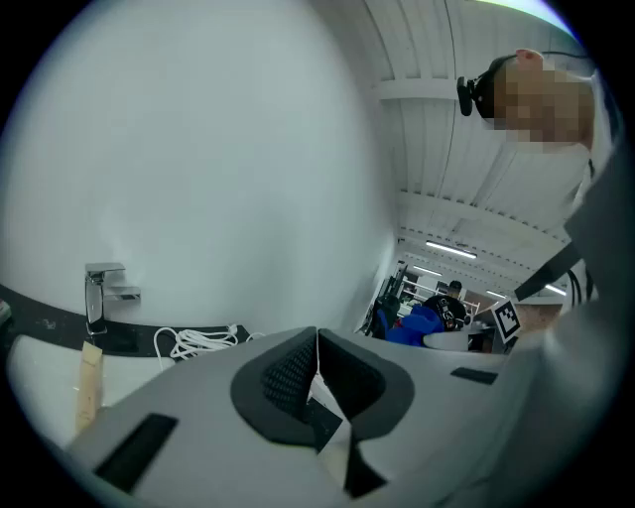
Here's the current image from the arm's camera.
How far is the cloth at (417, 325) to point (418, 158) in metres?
2.95
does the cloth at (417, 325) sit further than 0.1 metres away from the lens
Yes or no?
yes
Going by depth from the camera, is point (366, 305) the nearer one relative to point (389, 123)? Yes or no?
no
